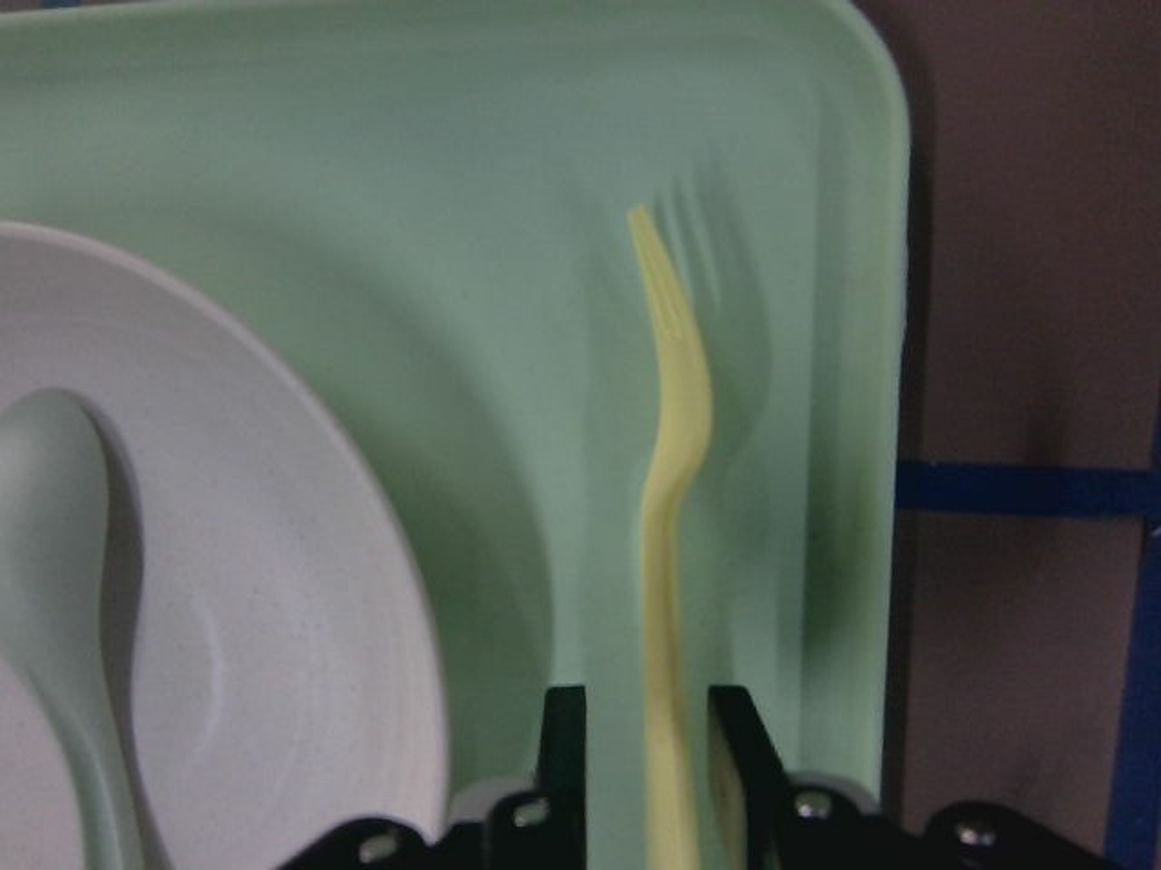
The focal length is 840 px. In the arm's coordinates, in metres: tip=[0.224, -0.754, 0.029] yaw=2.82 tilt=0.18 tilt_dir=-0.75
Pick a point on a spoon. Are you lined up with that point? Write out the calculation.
Spoon: pixel (55, 488)
Going straight down, the gripper lands at: (656, 705)
Error right in the picture ~ -0.126 m
Error up in the picture ~ 0.049 m
Picture right, in the arm's axes = (cos(yaw), sin(yaw)) = (cos(2.82), sin(2.82)) = (-0.949, 0.316)
Picture up, in the arm's axes = (-sin(yaw), cos(yaw)) = (-0.316, -0.949)
Move = error right * picture right + error up * picture up = -0.126 * (-0.949, 0.316) + 0.049 * (-0.316, -0.949) = (0.104, -0.086) m
Goal = tip + move = (0.224, -0.754) + (0.104, -0.086) = (0.328, -0.840) m
Length of the move = sqrt(0.104**2 + (-0.086)**2) = 0.135 m
Lined up (within 0.02 m)? 0.135 >= 0.02, so no
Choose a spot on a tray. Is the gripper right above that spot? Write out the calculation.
Tray: pixel (401, 182)
Going straight down, the gripper lands at: (656, 705)
Error right in the picture ~ -0.052 m
Error up in the picture ~ 0.113 m
Picture right, in the arm's axes = (cos(yaw), sin(yaw)) = (cos(2.82), sin(2.82)) = (-0.949, 0.316)
Picture up, in the arm's axes = (-sin(yaw), cos(yaw)) = (-0.316, -0.949)
Move = error right * picture right + error up * picture up = -0.052 * (-0.949, 0.316) + 0.113 * (-0.316, -0.949) = (0.014, -0.124) m
Goal = tip + move = (0.224, -0.754) + (0.014, -0.124) = (0.238, -0.878) m
Length of the move = sqrt(0.014**2 + (-0.124)**2) = 0.125 m
Lined up (within 0.02 m)? 0.125 >= 0.02, so no
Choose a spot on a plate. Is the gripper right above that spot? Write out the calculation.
Plate: pixel (273, 660)
Going straight down, the gripper lands at: (656, 705)
Error right in the picture ~ -0.087 m
Error up in the picture ~ 0.008 m
Picture right, in the arm's axes = (cos(yaw), sin(yaw)) = (cos(2.82), sin(2.82)) = (-0.949, 0.316)
Picture up, in the arm's axes = (-sin(yaw), cos(yaw)) = (-0.316, -0.949)
Move = error right * picture right + error up * picture up = -0.087 * (-0.949, 0.316) + 0.008 * (-0.316, -0.949) = (0.080, -0.035) m
Goal = tip + move = (0.224, -0.754) + (0.080, -0.035) = (0.304, -0.789) m
Length of the move = sqrt(0.080**2 + (-0.035)**2) = 0.087 m
Lined up (within 0.02 m)? 0.087 >= 0.02, so no
